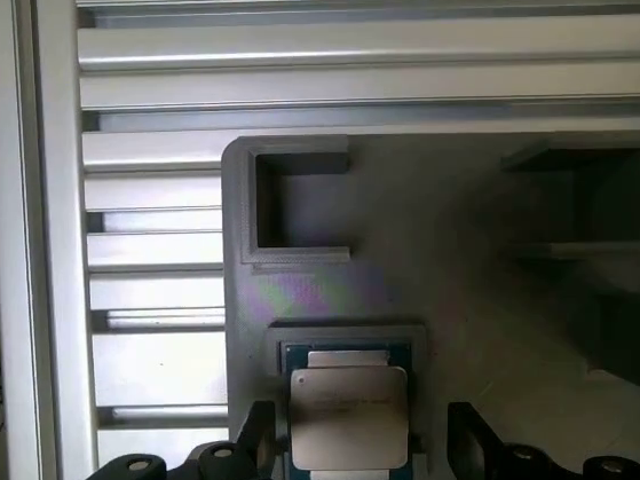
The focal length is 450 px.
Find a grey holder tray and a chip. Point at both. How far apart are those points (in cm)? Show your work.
Grey holder tray: at (443, 314), depth: about 17.1 cm
Chip: at (357, 445), depth: about 15.8 cm
Difference across the image: about 5.6 cm
Depth difference = 17.1 - 15.8 = 1.3 cm
Total distance = sqrt(difference across the image^2 + depth difference^2) = sqrt(5.6^2 + 1.3^2) = 5.7 cm
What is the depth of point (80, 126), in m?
0.175
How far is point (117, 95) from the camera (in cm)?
17.4
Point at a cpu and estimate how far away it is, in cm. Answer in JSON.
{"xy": [348, 417], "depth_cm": 15.7}
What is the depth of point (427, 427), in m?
0.173
